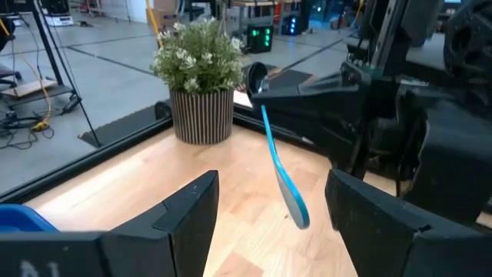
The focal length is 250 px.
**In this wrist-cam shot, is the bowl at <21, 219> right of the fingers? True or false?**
false

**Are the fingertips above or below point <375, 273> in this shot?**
above

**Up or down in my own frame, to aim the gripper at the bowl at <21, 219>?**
down

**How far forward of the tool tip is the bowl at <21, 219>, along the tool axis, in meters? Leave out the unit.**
0.174

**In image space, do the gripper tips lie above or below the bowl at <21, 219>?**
above

